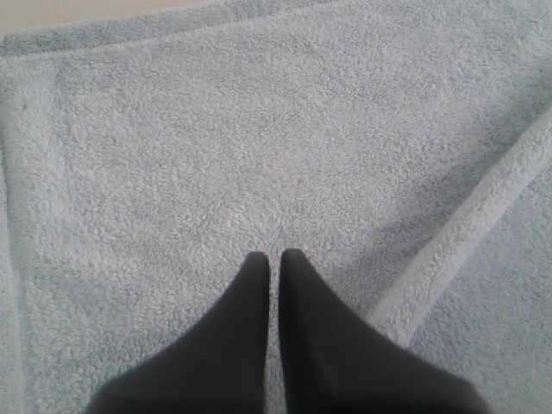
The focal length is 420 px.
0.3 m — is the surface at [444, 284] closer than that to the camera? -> yep
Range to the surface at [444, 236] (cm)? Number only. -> 21.9
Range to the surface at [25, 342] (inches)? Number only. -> 7.8
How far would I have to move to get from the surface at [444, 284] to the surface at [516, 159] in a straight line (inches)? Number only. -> 3.4
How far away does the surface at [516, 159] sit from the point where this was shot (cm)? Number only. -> 23.9
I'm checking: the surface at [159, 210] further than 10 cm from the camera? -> yep
